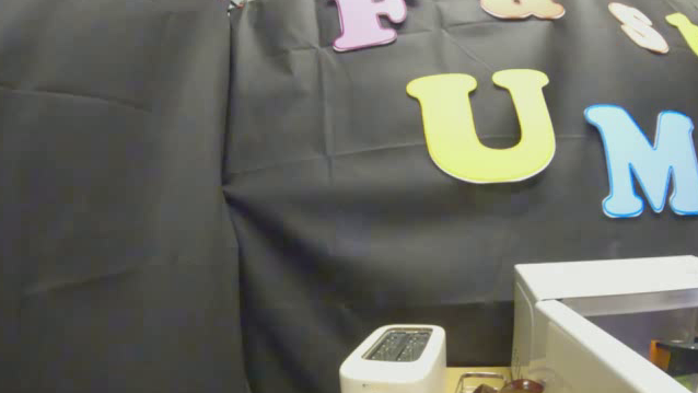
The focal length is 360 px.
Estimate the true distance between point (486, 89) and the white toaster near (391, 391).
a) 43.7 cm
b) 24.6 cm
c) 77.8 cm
c)
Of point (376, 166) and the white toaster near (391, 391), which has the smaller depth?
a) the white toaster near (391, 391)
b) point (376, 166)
a)
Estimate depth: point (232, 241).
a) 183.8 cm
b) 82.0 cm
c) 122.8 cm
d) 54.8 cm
b)
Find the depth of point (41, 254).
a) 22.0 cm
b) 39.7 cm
b)
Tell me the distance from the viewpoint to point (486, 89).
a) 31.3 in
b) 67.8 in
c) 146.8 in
a)
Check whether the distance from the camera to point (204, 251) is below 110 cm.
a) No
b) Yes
b)
